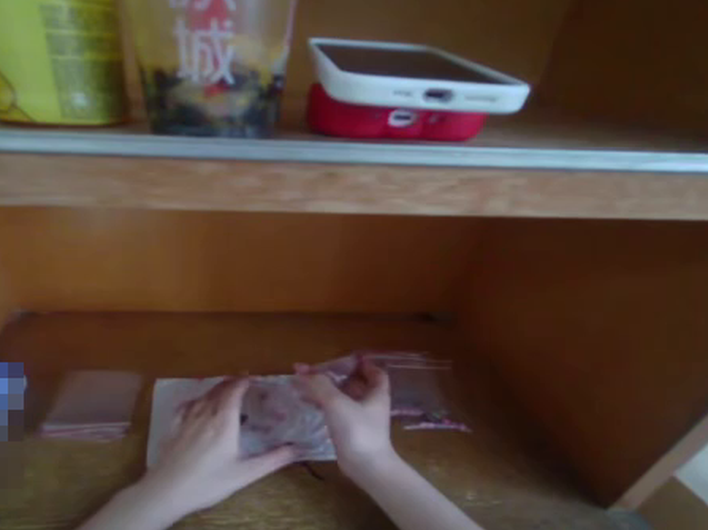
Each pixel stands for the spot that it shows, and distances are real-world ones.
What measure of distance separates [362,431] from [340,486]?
7.1 centimetres

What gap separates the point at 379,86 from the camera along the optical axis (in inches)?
7.69

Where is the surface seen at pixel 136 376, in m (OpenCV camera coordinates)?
(-0.223, 0.153, 0.478)

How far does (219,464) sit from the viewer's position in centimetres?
33.9

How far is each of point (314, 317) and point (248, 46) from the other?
47.0 cm

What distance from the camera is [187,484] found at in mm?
321

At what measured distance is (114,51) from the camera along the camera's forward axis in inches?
8.62

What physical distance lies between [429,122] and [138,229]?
1.405ft

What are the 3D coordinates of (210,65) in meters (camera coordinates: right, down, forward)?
(-0.054, -0.098, 0.192)

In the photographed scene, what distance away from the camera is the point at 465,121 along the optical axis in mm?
264

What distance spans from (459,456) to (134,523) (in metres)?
0.278

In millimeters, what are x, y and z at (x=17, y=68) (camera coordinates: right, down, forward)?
(-139, -107, 201)

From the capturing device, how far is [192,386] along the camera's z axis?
47.7 cm

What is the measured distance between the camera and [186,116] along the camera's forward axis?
206 millimetres

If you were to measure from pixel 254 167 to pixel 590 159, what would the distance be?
0.128m

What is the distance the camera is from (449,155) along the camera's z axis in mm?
201

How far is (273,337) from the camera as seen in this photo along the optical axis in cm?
57.7
